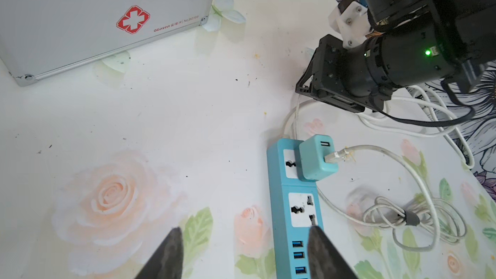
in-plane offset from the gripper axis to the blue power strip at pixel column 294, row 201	5.4 centimetres to the right, 12.9 centimetres down.
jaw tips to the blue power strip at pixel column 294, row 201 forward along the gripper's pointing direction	13.8 centimetres.
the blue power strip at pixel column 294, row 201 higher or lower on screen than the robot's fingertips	Higher.
